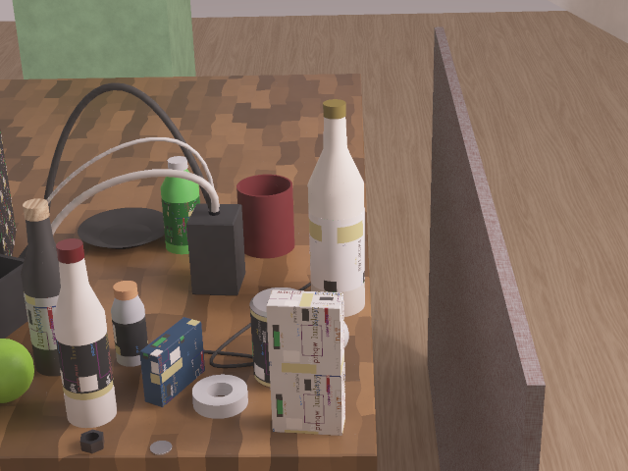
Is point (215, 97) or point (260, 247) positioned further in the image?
point (215, 97)

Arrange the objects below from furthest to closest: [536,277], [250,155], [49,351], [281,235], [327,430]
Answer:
[536,277], [250,155], [281,235], [49,351], [327,430]

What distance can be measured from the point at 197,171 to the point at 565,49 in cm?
398.7

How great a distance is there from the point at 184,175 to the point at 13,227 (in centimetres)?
39.2

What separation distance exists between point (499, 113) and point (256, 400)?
10.841 feet

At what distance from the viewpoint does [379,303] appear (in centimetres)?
317.3

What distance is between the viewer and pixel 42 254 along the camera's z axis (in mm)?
1397

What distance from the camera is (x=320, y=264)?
5.085 ft

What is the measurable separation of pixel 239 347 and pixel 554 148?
2879 millimetres

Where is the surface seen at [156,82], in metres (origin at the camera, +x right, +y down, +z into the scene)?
(-0.351, -0.340, 2.527)

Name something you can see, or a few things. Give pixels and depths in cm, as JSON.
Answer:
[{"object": "plate", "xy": [123, 228], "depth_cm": 184.6}]

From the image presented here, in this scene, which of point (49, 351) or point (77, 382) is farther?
point (49, 351)

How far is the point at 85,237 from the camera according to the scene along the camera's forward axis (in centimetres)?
179.1

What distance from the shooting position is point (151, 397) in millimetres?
1393

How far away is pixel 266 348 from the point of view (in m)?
1.39

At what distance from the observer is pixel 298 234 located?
181.9 centimetres

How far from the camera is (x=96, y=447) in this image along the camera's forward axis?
1.31m

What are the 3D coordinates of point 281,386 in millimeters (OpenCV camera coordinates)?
(-38, 174, 1310)
